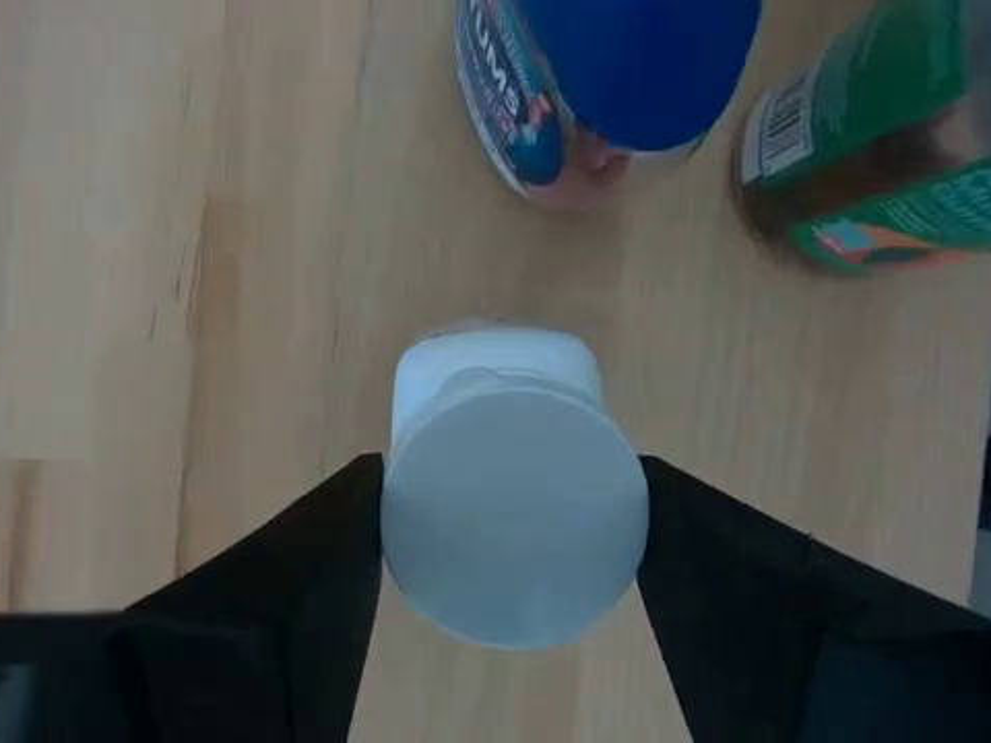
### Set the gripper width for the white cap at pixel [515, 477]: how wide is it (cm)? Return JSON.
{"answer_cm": 3.7}

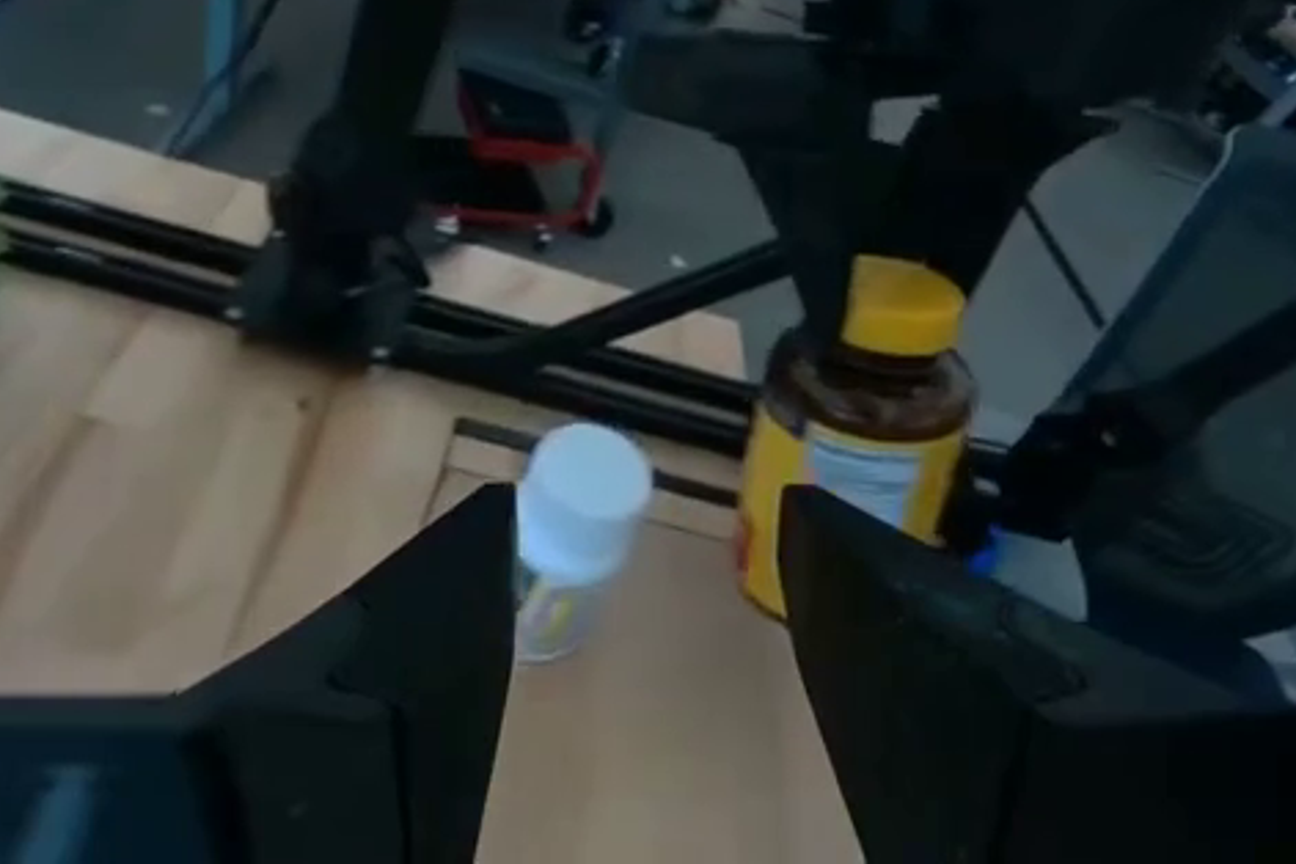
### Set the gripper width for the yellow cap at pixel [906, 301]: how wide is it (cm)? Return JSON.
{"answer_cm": 3.6}

